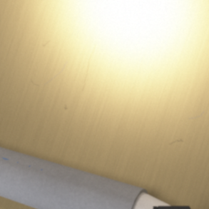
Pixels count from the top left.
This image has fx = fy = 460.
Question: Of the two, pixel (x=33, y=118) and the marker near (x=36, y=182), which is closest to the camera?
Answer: marker near (x=36, y=182)

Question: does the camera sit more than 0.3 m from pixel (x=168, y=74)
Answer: Nope.

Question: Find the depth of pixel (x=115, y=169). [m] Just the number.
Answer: 0.137

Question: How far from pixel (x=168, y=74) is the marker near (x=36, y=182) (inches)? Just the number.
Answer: 2.0

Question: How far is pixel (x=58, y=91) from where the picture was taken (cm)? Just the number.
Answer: 15.0

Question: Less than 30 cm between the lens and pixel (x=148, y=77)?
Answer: Yep.

